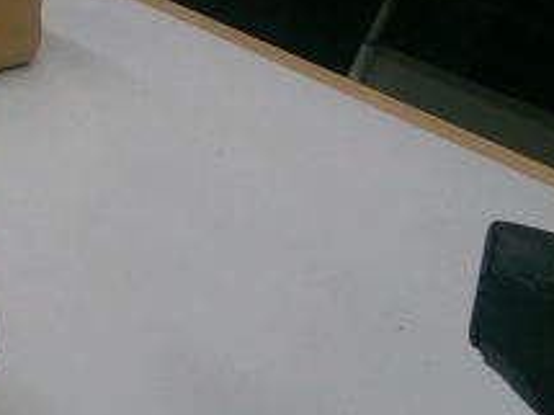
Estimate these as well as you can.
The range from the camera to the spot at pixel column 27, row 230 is 20 cm.
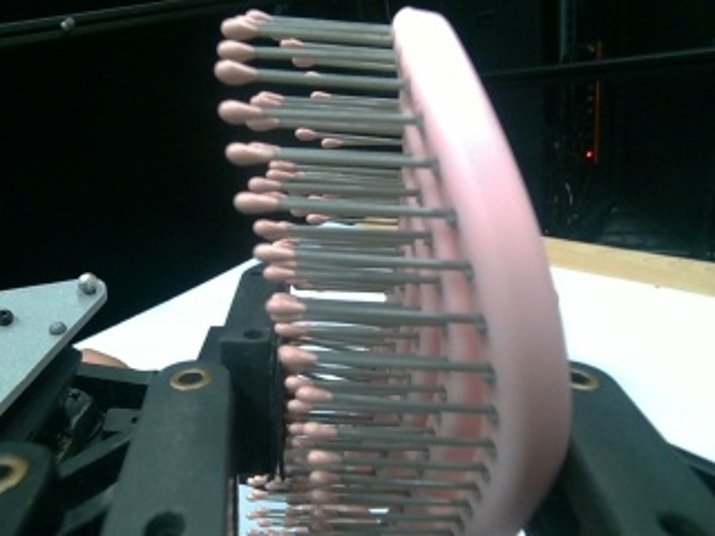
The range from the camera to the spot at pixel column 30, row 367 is 13 cm.
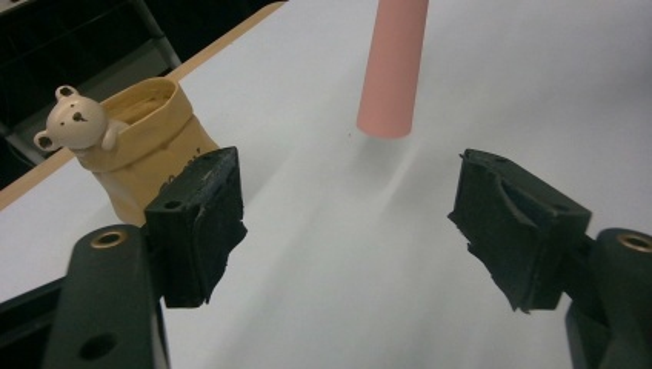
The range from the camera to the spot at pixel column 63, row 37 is 140 cm.
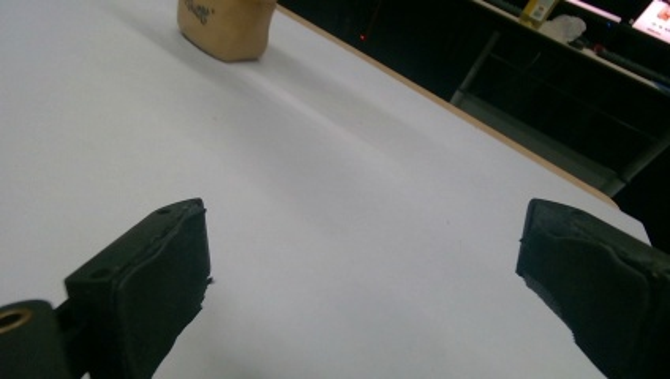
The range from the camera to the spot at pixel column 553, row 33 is 107 cm.
